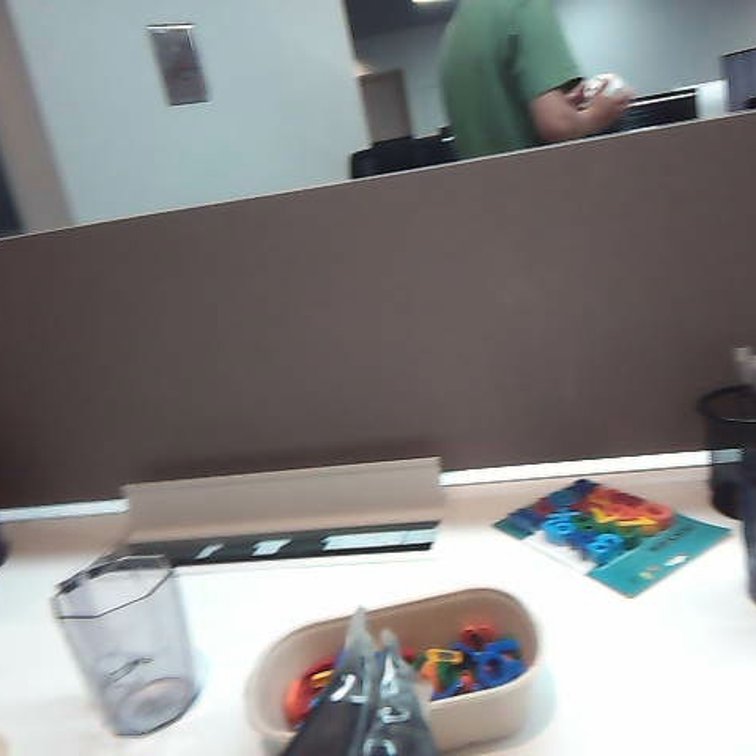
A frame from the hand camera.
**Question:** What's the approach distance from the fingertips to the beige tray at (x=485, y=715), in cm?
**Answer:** The remaining forward travel before the fingers are even with the beige tray at (x=485, y=715) is 19.5 cm.

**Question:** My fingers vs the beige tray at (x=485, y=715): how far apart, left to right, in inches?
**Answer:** With respect to the gripper tips, the lateral displacement of the beige tray at (x=485, y=715) is 1.2 in to the right.

